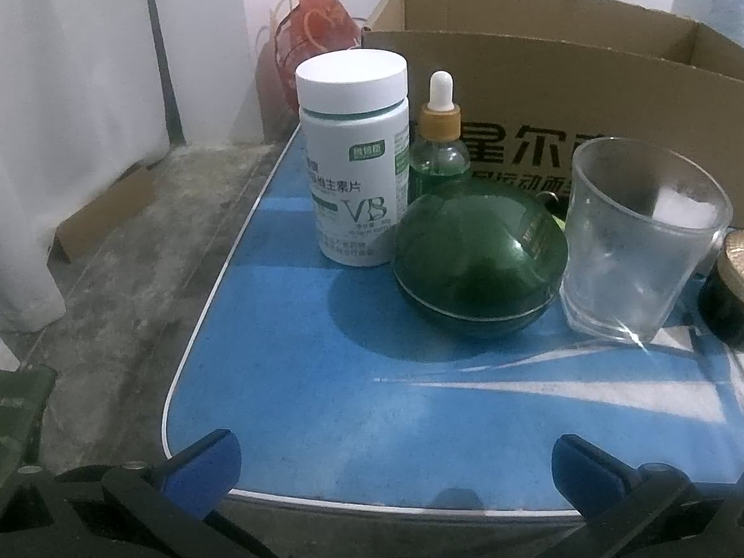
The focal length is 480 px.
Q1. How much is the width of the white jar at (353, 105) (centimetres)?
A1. 4.9 centimetres

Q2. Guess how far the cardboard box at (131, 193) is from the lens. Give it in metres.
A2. 1.072 metres

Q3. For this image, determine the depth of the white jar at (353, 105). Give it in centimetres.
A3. 19.8 centimetres

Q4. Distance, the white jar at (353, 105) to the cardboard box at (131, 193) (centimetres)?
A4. 112.3 centimetres

